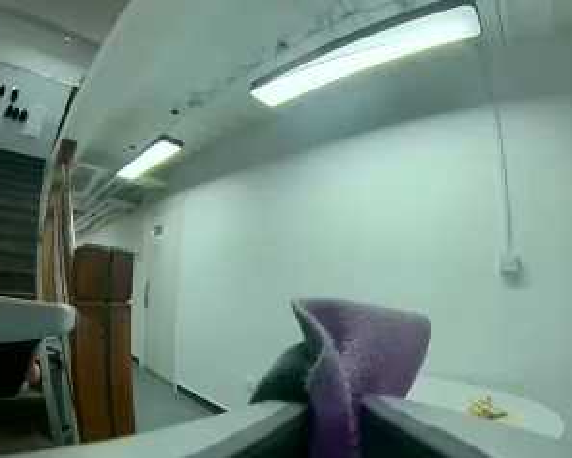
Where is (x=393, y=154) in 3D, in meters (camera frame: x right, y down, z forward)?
(0.603, -0.435, 1.572)

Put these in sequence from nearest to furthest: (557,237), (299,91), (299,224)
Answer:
(557,237), (299,91), (299,224)

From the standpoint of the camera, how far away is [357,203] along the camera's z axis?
169.4 cm

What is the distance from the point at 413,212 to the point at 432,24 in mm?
893

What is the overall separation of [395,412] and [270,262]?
205.7cm

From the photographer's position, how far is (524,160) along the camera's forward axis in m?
1.08

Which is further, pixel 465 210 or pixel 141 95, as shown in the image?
pixel 141 95

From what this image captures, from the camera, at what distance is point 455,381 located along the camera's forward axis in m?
1.12

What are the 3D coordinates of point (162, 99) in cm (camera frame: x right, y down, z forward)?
(-98.5, -102.3, 220.4)

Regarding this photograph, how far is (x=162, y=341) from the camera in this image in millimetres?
3210

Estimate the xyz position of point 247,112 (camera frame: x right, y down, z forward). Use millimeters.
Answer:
(-331, -958, 2370)

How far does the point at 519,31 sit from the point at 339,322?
75.49 inches

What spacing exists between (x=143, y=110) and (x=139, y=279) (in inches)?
95.49

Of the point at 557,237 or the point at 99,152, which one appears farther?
the point at 99,152

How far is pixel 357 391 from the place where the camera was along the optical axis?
0.09m

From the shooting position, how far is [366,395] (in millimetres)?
91

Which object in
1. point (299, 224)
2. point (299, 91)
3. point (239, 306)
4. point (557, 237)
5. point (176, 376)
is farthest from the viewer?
point (176, 376)

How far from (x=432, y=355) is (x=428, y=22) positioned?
147.7cm

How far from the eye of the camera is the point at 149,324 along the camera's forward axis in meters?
3.54

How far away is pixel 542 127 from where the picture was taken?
103.3 centimetres

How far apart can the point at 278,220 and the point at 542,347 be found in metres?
1.78

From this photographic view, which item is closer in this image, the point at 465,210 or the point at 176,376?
the point at 465,210

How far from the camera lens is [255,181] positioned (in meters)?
2.40
